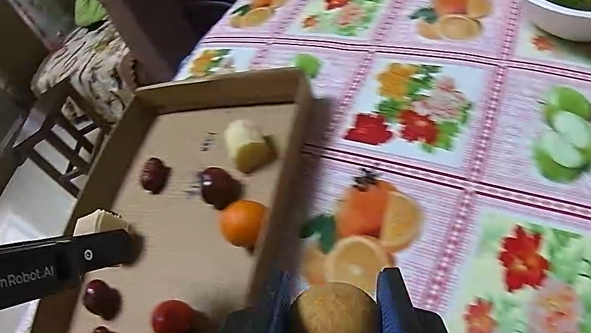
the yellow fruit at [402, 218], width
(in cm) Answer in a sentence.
The true width of the yellow fruit at [402, 218] is 2.7 cm.
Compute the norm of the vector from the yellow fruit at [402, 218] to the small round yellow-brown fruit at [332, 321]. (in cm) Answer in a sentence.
From the yellow fruit at [402, 218] to the small round yellow-brown fruit at [332, 321] it is 16.0 cm.
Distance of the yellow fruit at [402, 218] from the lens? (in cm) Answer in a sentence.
In this image, the depth of the yellow fruit at [402, 218] is roughly 25.7 cm.
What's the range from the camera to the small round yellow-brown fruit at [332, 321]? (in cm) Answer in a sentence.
Measured from the camera, the small round yellow-brown fruit at [332, 321] is 10.5 cm away.
